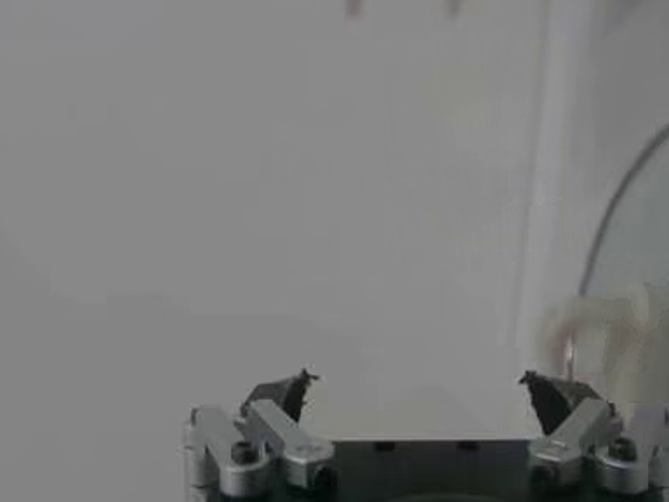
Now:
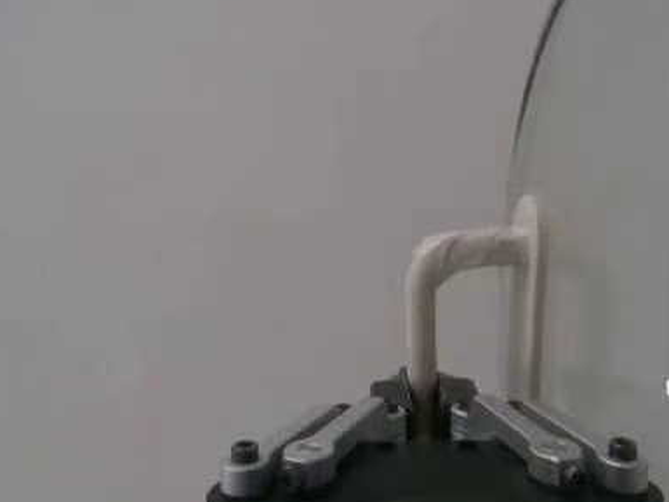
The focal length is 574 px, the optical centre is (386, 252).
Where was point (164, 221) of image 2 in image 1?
out of view
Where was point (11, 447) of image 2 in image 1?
out of view
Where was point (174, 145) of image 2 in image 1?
out of view
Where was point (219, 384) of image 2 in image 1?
out of view
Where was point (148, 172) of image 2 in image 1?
out of view
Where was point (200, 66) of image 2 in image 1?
out of view
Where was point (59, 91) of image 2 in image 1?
out of view
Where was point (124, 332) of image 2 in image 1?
out of view
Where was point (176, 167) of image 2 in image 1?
out of view
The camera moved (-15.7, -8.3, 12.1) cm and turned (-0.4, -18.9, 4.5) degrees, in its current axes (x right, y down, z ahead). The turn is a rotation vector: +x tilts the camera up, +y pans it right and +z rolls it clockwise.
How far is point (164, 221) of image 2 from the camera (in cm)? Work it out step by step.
In image 1: out of view, so can't triangulate
Depth by eye ~ 52.2 cm
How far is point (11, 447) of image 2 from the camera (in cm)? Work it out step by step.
In image 1: out of view, so can't triangulate
Depth by eye ~ 54.3 cm
